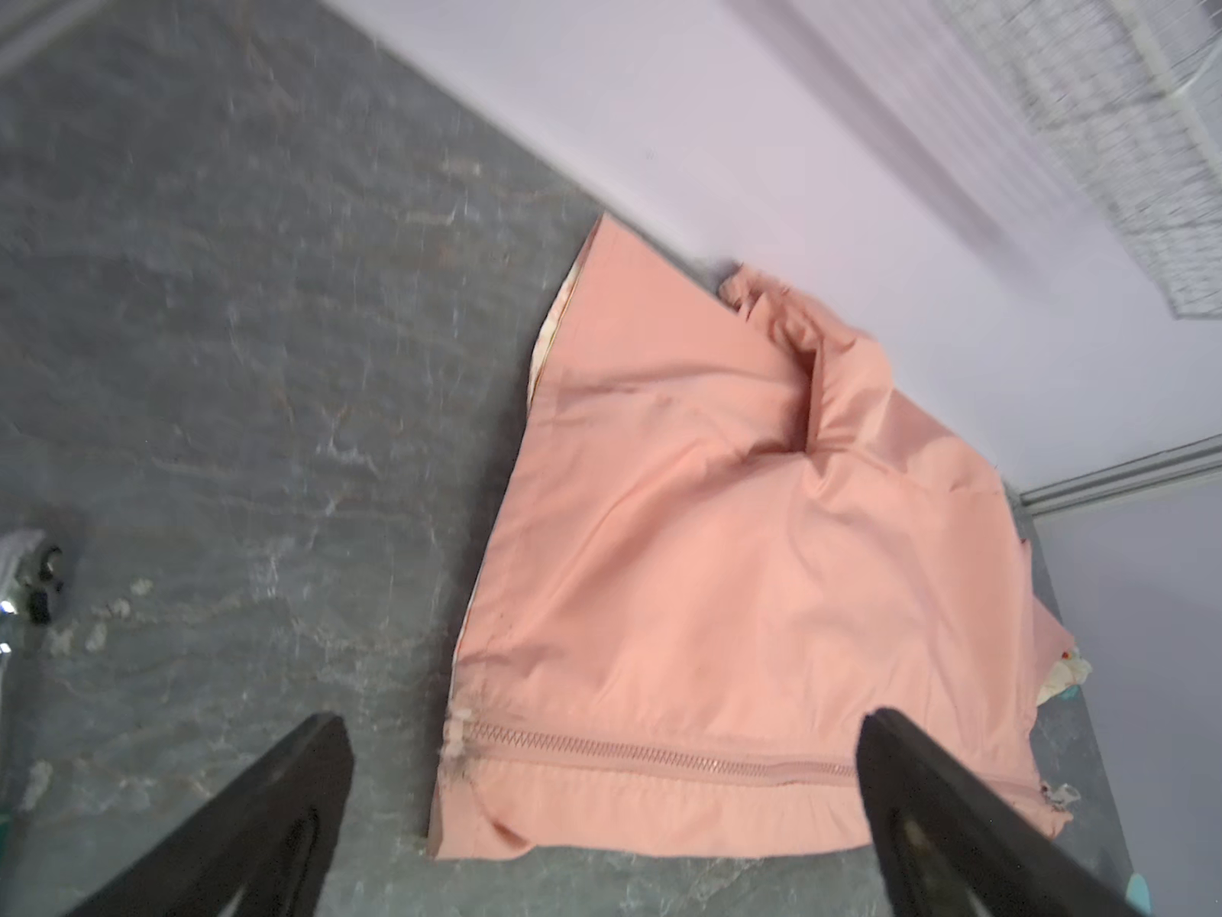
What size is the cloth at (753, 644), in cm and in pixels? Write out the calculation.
Physical span ~ 44.5 cm
Edge pixels: (747, 856), (765, 276)
Span in pixels = sqrt((765 - 747)**2 + (856 - 276)**2) = 580 px
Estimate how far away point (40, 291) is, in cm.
24.1
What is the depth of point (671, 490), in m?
0.356
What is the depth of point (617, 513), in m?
0.317
